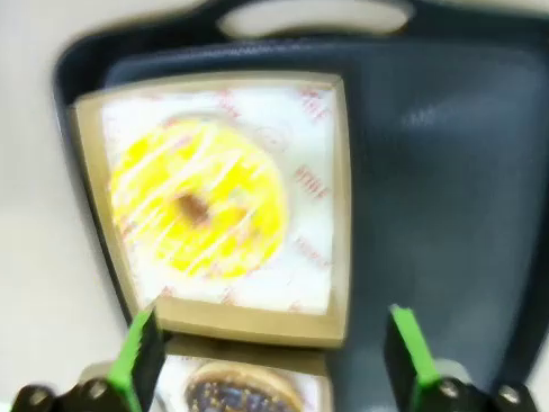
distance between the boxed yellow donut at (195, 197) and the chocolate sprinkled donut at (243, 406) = 17.1 centimeters
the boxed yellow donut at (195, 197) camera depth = 20.0 centimeters
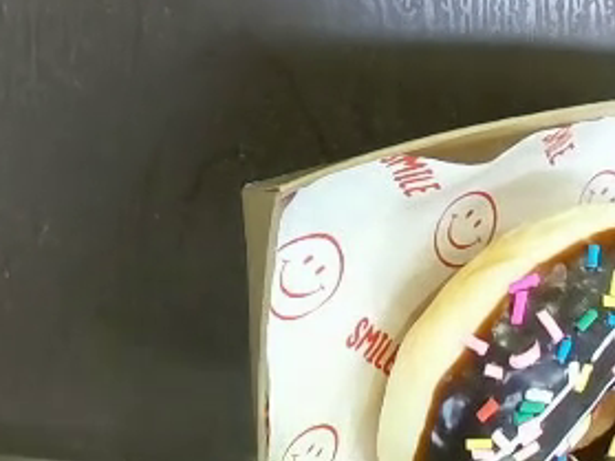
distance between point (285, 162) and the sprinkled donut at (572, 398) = 9.6 centimeters
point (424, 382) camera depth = 14.7 centimeters
